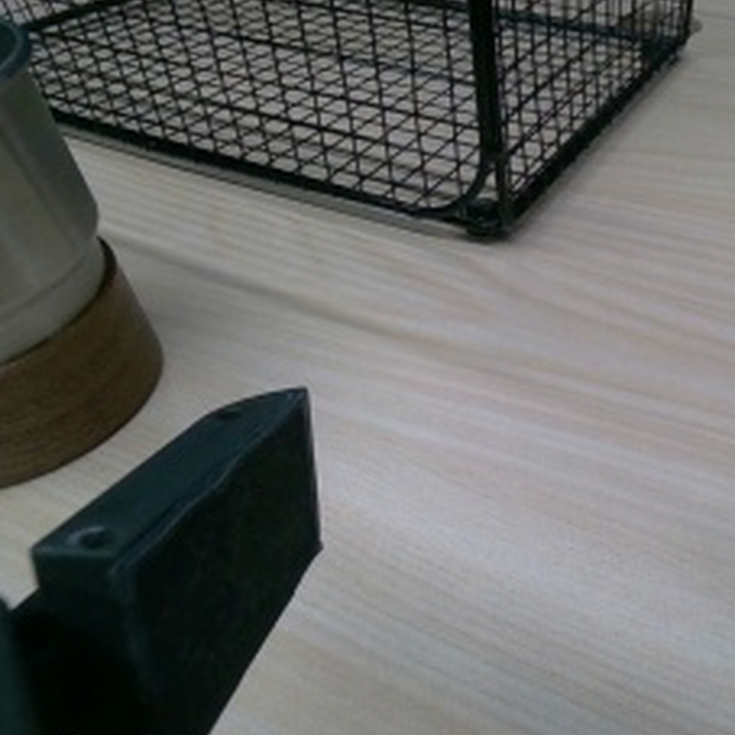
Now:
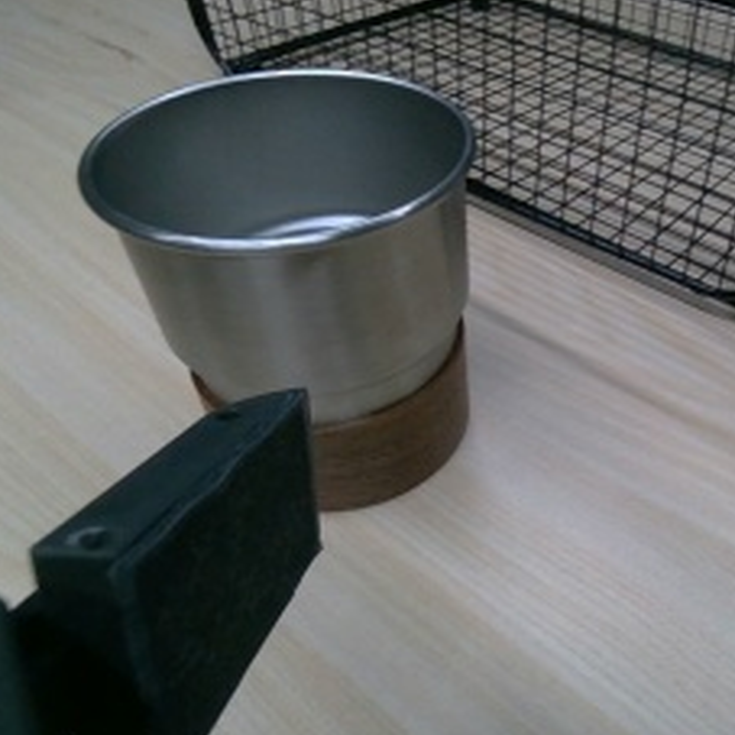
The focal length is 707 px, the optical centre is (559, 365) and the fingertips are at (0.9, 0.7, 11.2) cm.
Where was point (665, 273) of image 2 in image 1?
[380, 203]
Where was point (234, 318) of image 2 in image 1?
out of view
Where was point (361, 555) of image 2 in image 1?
[22, 528]
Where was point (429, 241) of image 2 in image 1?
out of view
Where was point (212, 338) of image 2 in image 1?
out of view
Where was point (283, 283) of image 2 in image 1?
out of view
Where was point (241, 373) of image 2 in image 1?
out of view
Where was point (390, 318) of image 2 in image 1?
out of view
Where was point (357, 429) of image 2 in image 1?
out of view
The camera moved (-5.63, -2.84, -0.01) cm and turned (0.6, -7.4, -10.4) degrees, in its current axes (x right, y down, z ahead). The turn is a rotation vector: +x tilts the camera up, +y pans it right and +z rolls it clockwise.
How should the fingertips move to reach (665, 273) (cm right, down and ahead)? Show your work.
Same point in image 1: (380, 203)
Lens distortion: small
Without the rotation = (380, 203) rotated by (-0.6, 7.4, 10.4) degrees = (505, 193)
Disparity in x = 505 - 665 = -160 px
Pixels from centre = 505 - 559 = -54 px
Depth = (focal length * move right - pixels from centre * move ahead) / disparity = (707 * (-5.63) - (-54) * (-0.01)) / (-160) = (-3980.41 - 0.54) / (-160) = -3980.95 / (-160) = 24.9 cm
Right of the camera = (x - centre x) * depth / focal length = (665 - 559) * 24.9 / 707 = 3.7 cm
Down from the camera = (y - centre y) * depth / focal length = (273 - 365) * 24.9 / 707 = -3.2 cm
From the fingertips = (right, down, depth) - fingertips = (3.7, -3.2, 24.9) - (0.9, 0.7, 11.2) = (2.8, -3.9, 13.7) cm
Between the fingers? no
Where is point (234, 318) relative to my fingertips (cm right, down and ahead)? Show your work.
Same point in image 1: out of view, so can't triangulate
Depth ≈ 13.4 cm
Right of the camera = (x - centre x) * depth / focal length = (234 - 559) * 13.4 / 707 = -6.2 cm
Down from the camera = (y - centre y) * depth / focal length = (318 - 365) * 13.4 / 707 = -0.9 cm
From the fingertips = (right, down, depth) - fingertips = (-6.2, -0.9, 13.4) - (0.9, 0.7, 11.2) = (-7.1, -1.6, 2.2) cm
Between the fingers? no
